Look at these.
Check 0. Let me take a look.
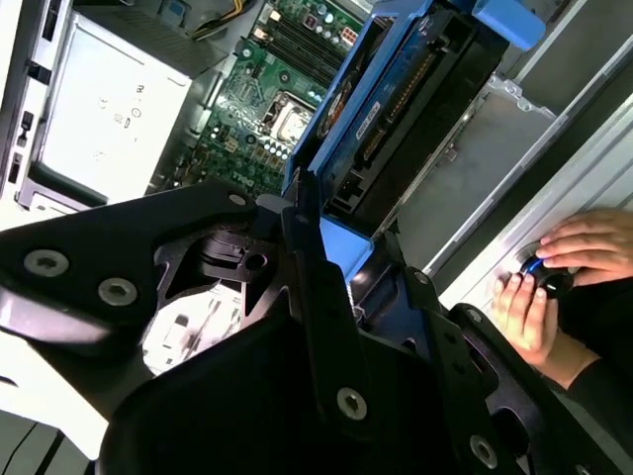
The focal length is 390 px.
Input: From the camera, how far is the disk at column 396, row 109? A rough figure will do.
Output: 129 mm
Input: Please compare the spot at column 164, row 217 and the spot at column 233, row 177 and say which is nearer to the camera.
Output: the spot at column 164, row 217
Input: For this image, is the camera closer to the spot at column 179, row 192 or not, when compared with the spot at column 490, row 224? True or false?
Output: true
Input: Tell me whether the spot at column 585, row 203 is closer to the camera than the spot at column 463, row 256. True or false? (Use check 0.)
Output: false
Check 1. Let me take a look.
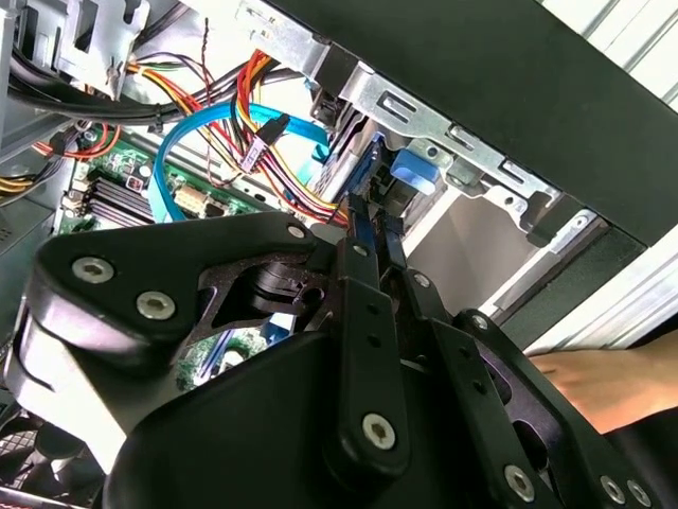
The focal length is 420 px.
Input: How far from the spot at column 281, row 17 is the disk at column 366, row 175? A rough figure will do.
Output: 64 mm
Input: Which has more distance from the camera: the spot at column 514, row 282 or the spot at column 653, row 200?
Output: the spot at column 514, row 282
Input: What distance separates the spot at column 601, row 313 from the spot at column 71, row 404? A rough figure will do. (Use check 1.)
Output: 443 mm
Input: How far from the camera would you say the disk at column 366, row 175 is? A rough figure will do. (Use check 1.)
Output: 162 mm
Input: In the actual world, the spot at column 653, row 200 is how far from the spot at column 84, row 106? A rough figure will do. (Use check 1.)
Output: 256 mm
